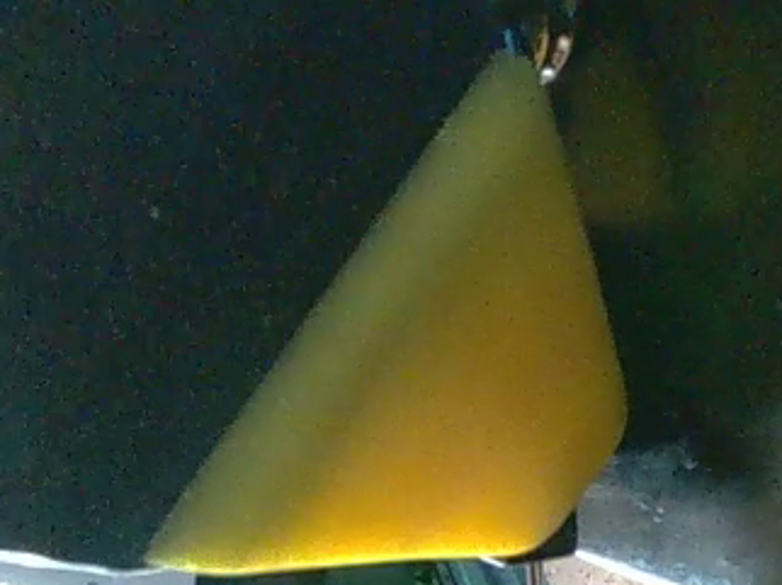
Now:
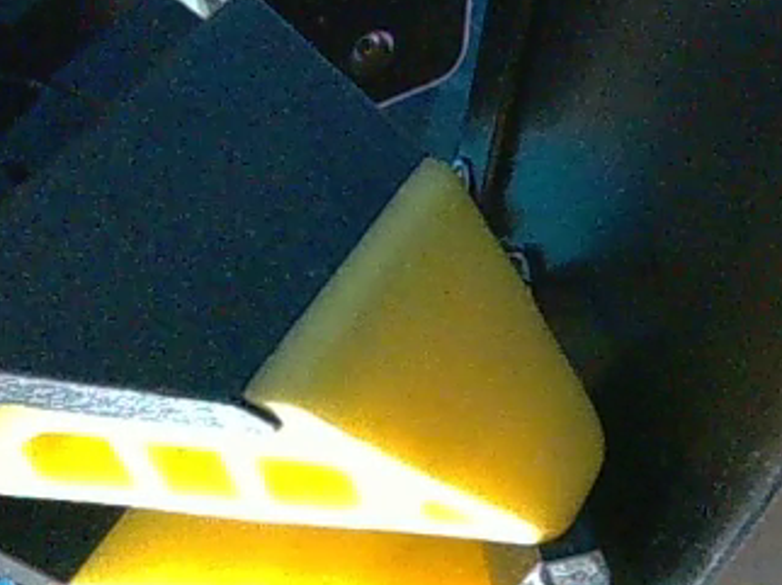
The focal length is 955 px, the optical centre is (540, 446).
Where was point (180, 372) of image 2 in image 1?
moved
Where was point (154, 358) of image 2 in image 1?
moved
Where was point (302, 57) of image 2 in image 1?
moved
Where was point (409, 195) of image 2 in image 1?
moved
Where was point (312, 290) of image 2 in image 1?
moved
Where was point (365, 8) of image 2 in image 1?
out of view
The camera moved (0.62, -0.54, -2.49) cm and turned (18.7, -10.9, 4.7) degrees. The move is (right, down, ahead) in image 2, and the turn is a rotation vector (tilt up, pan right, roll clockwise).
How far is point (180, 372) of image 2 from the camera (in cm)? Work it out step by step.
Same point in image 1: it moved, so can't triangulate
Estimated depth ~ 8.3 cm
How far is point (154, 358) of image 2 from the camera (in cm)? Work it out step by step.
Same point in image 1: it moved, so can't triangulate
Estimated depth ~ 8.4 cm
